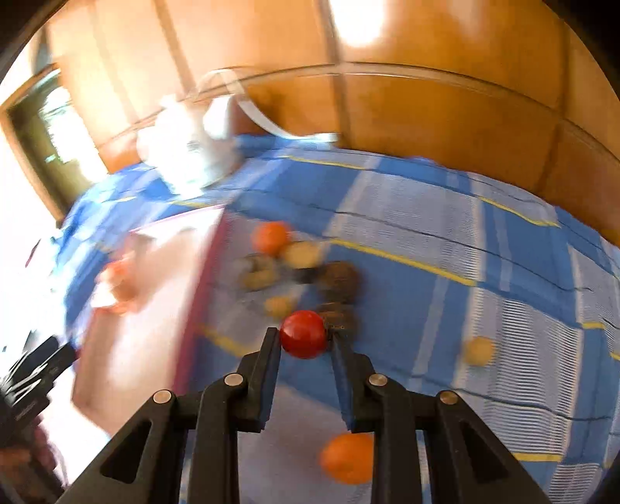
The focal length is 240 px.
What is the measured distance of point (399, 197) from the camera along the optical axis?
0.935 ft

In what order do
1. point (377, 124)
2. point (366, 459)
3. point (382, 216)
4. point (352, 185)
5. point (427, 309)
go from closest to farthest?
point (366, 459) < point (427, 309) < point (382, 216) < point (352, 185) < point (377, 124)

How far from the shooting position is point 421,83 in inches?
9.63

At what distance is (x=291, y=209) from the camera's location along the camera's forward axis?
0.302 metres

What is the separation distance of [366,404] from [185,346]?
0.185 metres

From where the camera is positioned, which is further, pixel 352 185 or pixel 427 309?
pixel 352 185

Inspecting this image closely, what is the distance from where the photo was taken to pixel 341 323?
6.88 inches

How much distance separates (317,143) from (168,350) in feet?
1.388

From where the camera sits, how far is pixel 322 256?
250mm

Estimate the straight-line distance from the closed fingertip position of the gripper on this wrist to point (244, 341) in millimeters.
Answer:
93

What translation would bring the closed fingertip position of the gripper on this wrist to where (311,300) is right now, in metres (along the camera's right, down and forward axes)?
(0.005, -0.009, 0.093)

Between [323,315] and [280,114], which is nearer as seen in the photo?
[323,315]

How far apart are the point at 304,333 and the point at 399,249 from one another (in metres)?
0.171

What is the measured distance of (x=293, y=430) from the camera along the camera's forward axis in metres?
0.153

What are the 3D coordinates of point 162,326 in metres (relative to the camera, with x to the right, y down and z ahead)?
(-0.159, 0.062, 0.226)

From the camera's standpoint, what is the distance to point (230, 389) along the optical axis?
0.231 ft

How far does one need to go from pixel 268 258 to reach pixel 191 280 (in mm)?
82

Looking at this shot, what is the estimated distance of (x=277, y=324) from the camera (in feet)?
0.687

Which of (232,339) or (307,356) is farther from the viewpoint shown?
(232,339)

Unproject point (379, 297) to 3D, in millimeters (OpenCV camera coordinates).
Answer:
(69, 25, 211)

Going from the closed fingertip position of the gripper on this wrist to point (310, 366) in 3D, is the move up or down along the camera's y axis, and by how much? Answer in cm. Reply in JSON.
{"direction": "down", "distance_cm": 4.2}

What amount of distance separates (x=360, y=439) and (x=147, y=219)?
1.595 ft

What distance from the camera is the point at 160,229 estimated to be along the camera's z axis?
1.051 feet

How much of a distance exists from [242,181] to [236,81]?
247mm

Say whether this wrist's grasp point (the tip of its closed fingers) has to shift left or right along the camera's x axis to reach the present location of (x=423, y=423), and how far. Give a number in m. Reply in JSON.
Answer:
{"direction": "right", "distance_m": 0.038}

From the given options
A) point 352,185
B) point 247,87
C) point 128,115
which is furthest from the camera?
point 128,115

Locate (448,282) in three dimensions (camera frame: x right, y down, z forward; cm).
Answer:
(14.0, 1.1, 20.4)
